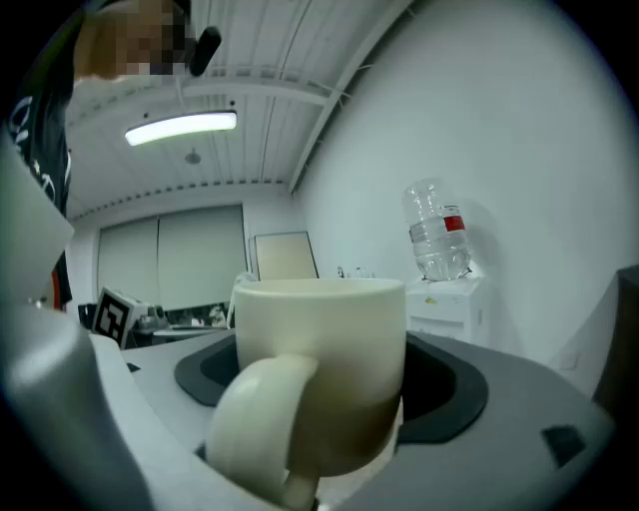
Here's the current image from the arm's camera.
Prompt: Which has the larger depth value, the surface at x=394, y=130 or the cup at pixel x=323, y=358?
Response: The surface at x=394, y=130

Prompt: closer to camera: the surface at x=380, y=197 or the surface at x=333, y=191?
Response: The surface at x=380, y=197

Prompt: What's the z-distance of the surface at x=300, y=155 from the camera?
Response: 229.6 centimeters

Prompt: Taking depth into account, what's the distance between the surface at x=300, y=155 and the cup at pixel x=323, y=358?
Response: 285.6 centimeters

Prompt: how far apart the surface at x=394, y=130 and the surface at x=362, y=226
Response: 83.0 centimeters

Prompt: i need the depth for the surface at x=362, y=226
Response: 133.5 centimeters

